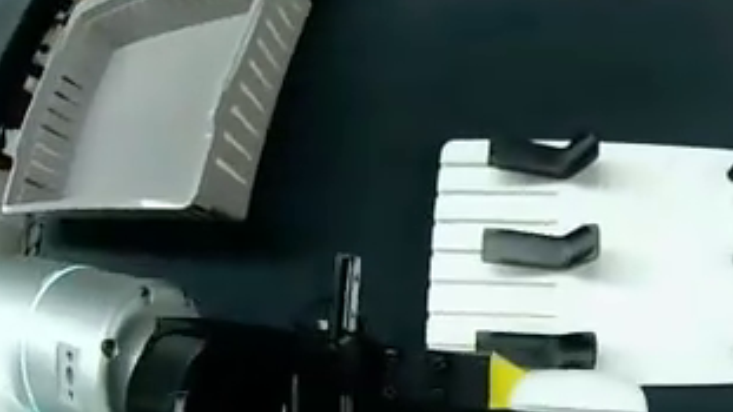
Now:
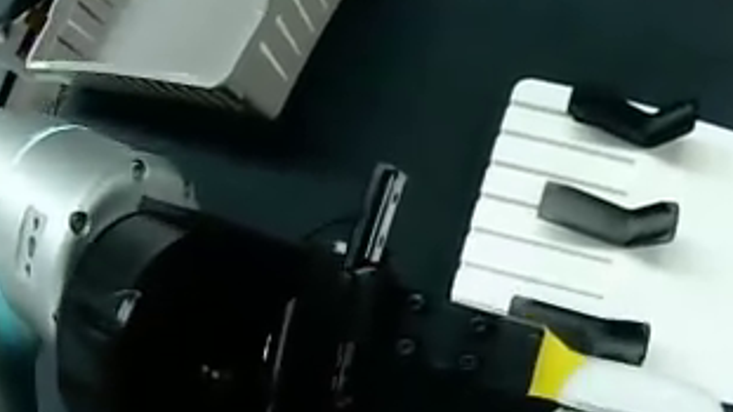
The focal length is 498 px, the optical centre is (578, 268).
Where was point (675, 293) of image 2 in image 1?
[616, 299]
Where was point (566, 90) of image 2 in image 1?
[485, 144]
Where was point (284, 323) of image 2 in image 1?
[293, 395]
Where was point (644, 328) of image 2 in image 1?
[589, 336]
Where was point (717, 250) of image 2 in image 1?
[646, 253]
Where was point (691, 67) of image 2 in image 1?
[597, 92]
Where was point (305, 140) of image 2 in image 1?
[268, 230]
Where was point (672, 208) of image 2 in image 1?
[593, 228]
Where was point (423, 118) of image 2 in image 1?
[369, 194]
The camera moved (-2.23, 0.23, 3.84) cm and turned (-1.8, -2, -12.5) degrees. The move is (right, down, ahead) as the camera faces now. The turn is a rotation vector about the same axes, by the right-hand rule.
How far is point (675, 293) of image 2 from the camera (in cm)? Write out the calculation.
Same point in image 1: (616, 299)
Lens distortion: small
Corrected for the turn = (616, 299) rotated by (1.8, 2, 12.5) degrees = (627, 293)
Shift in x = 627 − 675 = -48 px
Pixels from centre = 627 − 578 = 49 px
Depth = (focal length × move right − pixels from centre × move ahead) / shift = (498 × (-2.23) − 49 × 3.84) / (-48) = (-1110.54 − 188.16) / (-48) = -1298.7 / (-48) = 27.1 cm
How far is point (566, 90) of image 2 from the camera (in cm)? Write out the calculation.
Same point in image 1: (485, 144)
Lens distortion: too large to triangulate
Depth by eye ≈ 28.5 cm
